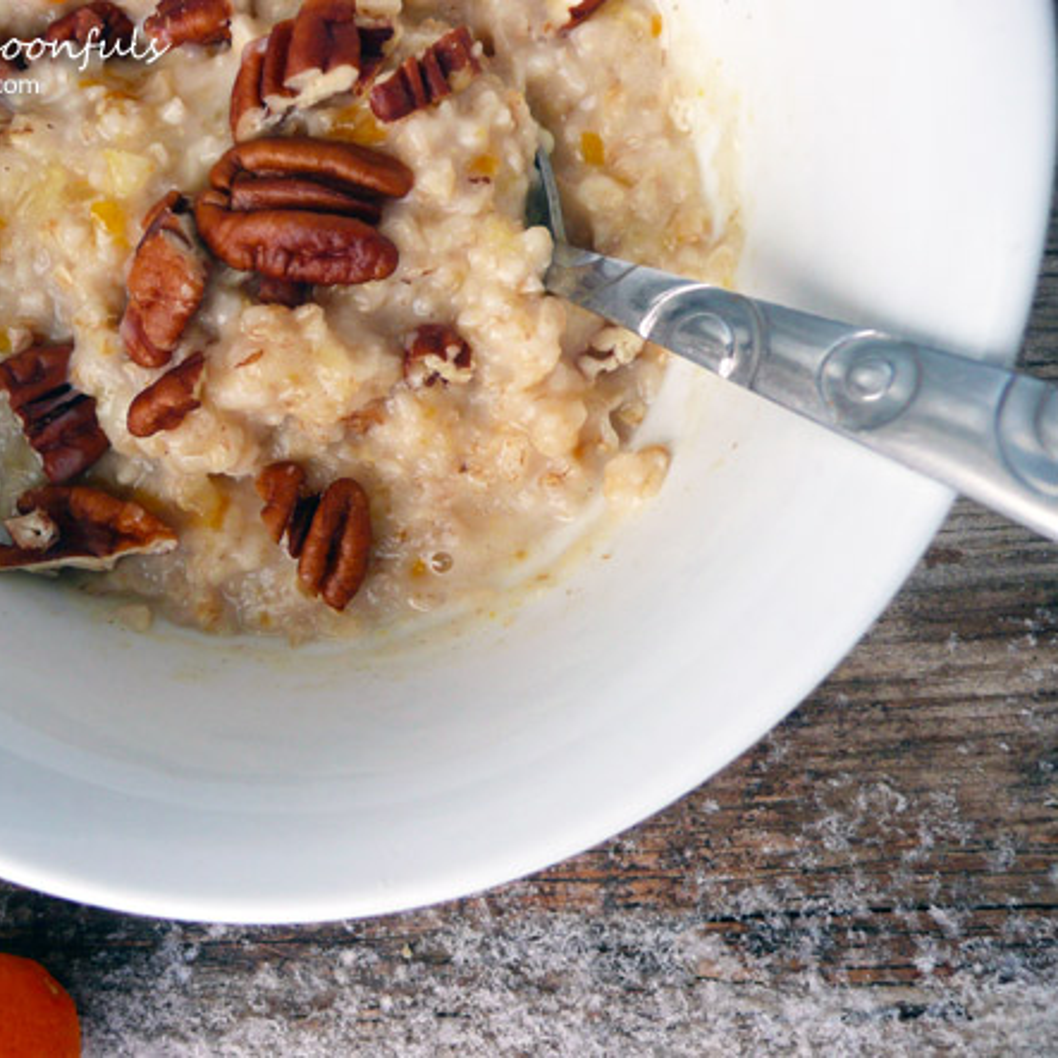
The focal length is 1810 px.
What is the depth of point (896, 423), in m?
0.22
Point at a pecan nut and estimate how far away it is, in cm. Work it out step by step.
Position in the image: (302, 211)
Edges: (197, 206), (404, 194)
Span in pixels = √((404 - 197)² + (206 - 194)²) = 207 px
Actual span ≈ 2.9 cm
Distance from the camera = focal length · actual span / span in pixels = 1810 · 2.9 / 207 = 25.4 cm
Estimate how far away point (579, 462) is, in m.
0.27
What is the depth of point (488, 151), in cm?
25.6
